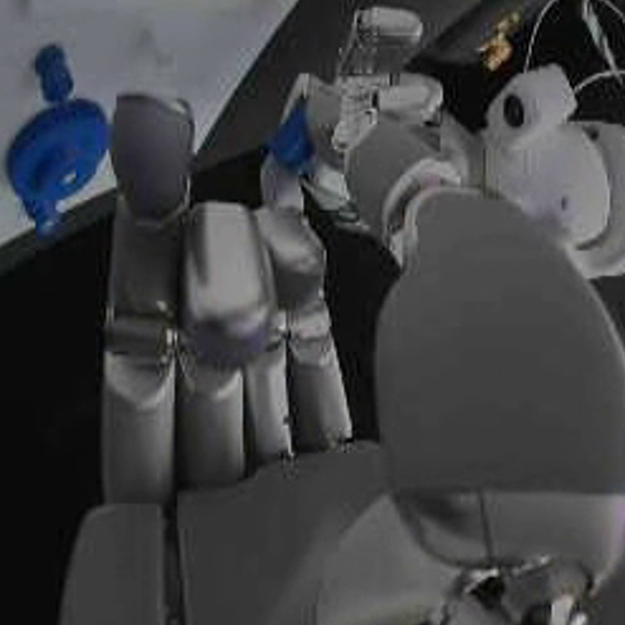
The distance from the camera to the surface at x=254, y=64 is 24.2 centimetres.
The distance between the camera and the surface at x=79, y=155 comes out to 14.8 centimetres.
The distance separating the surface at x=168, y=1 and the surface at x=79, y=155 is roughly 7.8 centimetres.
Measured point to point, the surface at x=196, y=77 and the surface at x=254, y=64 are 6.4 centimetres apart.
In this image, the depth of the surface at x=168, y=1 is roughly 11.9 centimetres.
